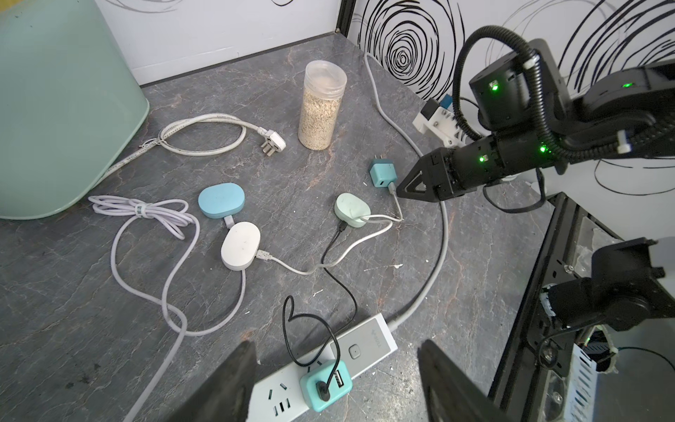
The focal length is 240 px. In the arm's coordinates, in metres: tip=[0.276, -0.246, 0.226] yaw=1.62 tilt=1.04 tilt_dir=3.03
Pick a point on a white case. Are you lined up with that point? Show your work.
White case: pixel (240, 251)
Spot straight below the gripper: (290, 359)
Error right in the image ~ -0.072 m
Error up in the image ~ 0.111 m
Image right, in the arm's axes = (cos(yaw), sin(yaw)) = (cos(1.62), sin(1.62)) = (-0.049, 0.999)
Image up, in the arm's axes = (-sin(yaw), cos(yaw)) = (-0.999, -0.049)
Move = error right * image right + error up * image up = -0.072 * (-0.049, 0.999) + 0.111 * (-0.999, -0.049) = (-0.107, -0.077) m
Target = tip + move = (0.276, -0.246) + (-0.107, -0.077) = (0.169, -0.323) m
Length of the move = sqrt((-0.107)**2 + (-0.077)**2) = 0.132 m
Lined up (within 0.02 m)? 0.132 >= 0.02, so no
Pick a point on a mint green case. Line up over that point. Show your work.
Mint green case: pixel (351, 210)
Spot straight below the gripper: (290, 359)
Error right in the image ~ 0.077 m
Error up in the image ~ 0.189 m
Image right, in the arm's axes = (cos(yaw), sin(yaw)) = (cos(1.62), sin(1.62)) = (-0.049, 0.999)
Image up, in the arm's axes = (-sin(yaw), cos(yaw)) = (-0.999, -0.049)
Move = error right * image right + error up * image up = 0.077 * (-0.049, 0.999) + 0.189 * (-0.999, -0.049) = (-0.193, 0.068) m
Target = tip + move = (0.276, -0.246) + (-0.193, 0.068) = (0.083, -0.178) m
Length of the move = sqrt((-0.193)**2 + 0.068**2) = 0.205 m
Lined up before the move (within 0.02 m)? 0.205 >= 0.02, so no
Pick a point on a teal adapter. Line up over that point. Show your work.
Teal adapter: pixel (312, 385)
Spot straight below the gripper: (290, 359)
Error right in the image ~ 0.018 m
Error up in the image ~ -0.020 m
Image right, in the arm's axes = (cos(yaw), sin(yaw)) = (cos(1.62), sin(1.62)) = (-0.049, 0.999)
Image up, in the arm's axes = (-sin(yaw), cos(yaw)) = (-0.999, -0.049)
Move = error right * image right + error up * image up = 0.018 * (-0.049, 0.999) + (-0.020) * (-0.999, -0.049) = (0.019, 0.019) m
Target = tip + move = (0.276, -0.246) + (0.019, 0.019) = (0.295, -0.227) m
Length of the move = sqrt(0.019**2 + 0.019**2) = 0.027 m
Lined up before the move (within 0.02 m)? 0.027 >= 0.02, so no
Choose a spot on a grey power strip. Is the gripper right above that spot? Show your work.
Grey power strip: pixel (369, 342)
Spot straight below the gripper: (290, 359)
Error right in the image ~ 0.091 m
Error up in the image ~ 0.016 m
Image right, in the arm's axes = (cos(yaw), sin(yaw)) = (cos(1.62), sin(1.62)) = (-0.049, 0.999)
Image up, in the arm's axes = (-sin(yaw), cos(yaw)) = (-0.999, -0.049)
Move = error right * image right + error up * image up = 0.091 * (-0.049, 0.999) + 0.016 * (-0.999, -0.049) = (-0.020, 0.090) m
Target = tip + move = (0.276, -0.246) + (-0.020, 0.090) = (0.256, -0.156) m
Length of the move = sqrt((-0.020)**2 + 0.090**2) = 0.092 m
Lined up (within 0.02 m)? 0.092 >= 0.02, so no
